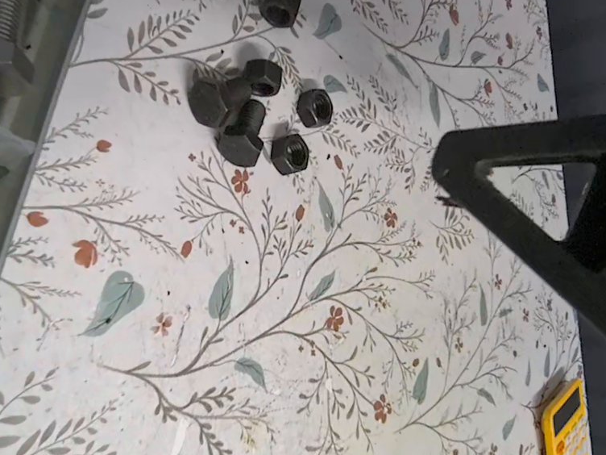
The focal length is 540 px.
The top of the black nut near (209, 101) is 2 centimeters above the table.
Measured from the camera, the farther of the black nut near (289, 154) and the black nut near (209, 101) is the black nut near (289, 154).
